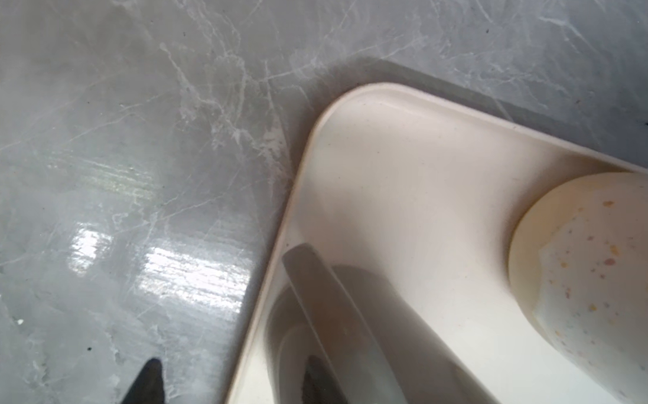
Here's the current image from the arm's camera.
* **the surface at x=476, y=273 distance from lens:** 23.9 centimetres
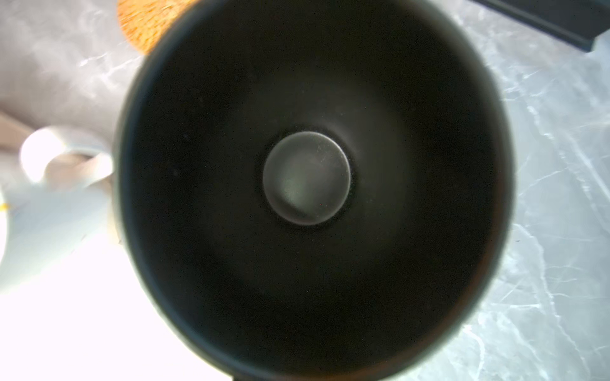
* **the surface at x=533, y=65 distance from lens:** 22.3 centimetres
